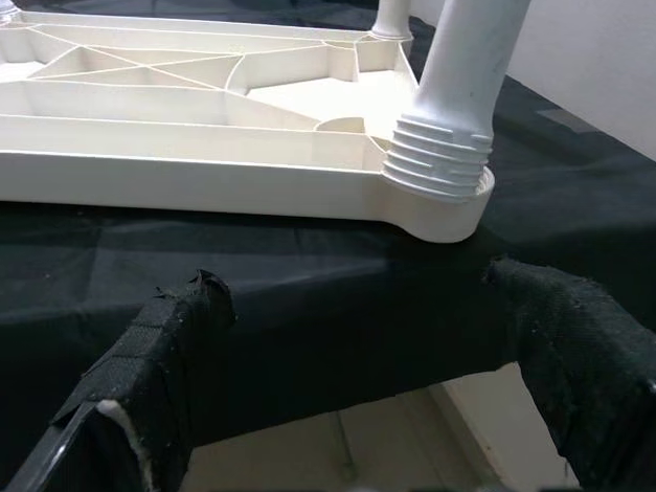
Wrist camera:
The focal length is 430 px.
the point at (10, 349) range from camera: 7 in
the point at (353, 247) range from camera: 9 in
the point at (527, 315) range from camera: 3 in
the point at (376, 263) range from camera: 9 in
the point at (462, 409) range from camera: 33 in
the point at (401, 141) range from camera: 8 in
